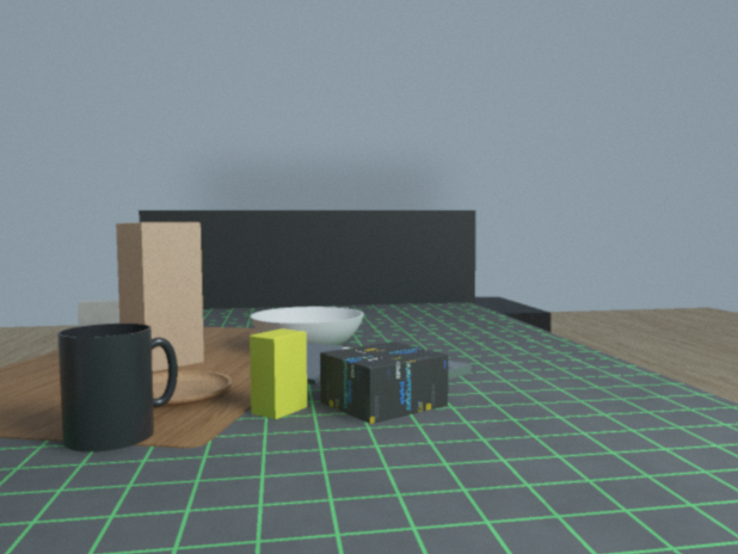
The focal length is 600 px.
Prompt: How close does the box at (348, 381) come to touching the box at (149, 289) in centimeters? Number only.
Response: 29

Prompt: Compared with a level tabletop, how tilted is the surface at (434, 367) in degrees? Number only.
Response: 90

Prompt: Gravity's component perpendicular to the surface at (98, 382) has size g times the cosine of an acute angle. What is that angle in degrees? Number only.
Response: 90

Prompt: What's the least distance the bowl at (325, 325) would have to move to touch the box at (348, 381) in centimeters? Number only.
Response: 19

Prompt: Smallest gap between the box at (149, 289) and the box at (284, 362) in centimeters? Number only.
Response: 26

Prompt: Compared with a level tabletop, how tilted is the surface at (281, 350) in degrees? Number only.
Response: 90

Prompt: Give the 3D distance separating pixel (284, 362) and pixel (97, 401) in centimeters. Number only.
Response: 19

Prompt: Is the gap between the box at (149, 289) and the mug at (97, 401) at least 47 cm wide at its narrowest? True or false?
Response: False.

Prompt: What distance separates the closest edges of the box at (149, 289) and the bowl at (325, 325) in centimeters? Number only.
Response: 9

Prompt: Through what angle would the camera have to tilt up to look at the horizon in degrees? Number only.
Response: 5

